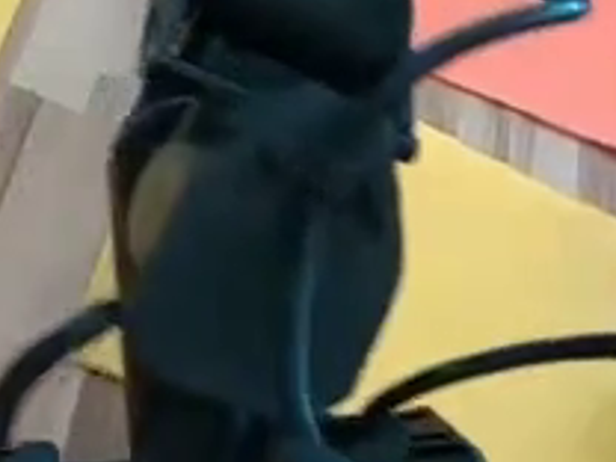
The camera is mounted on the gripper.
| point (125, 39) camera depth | 552mm |
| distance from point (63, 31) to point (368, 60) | 292mm |
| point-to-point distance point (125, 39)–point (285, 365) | 357mm |
